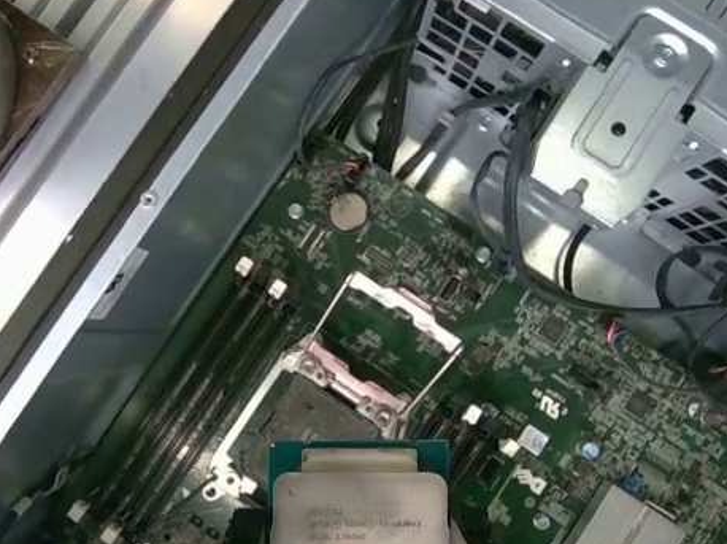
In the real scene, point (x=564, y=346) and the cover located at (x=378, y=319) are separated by four inches, point to point.
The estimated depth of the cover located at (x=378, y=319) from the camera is thirteen inches.
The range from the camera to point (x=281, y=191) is thirteen inches.
